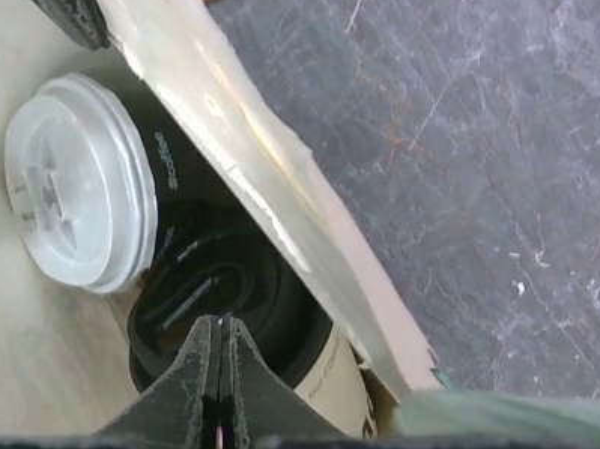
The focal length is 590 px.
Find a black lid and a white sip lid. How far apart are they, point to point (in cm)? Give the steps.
Black lid: pixel (230, 272), depth ≈ 23.8 cm
White sip lid: pixel (80, 186), depth ≈ 22.9 cm
Gap in the image plane ≈ 6.7 cm
Depth gap = 23.8 - 22.9 = 0.9 cm
Straight-line distance = √(gap in the image plane² + depth gap²) = √(6.7² + 0.9²) = 6.8 cm
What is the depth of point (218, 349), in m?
0.129
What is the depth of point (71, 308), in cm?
26.1
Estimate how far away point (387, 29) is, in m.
0.394
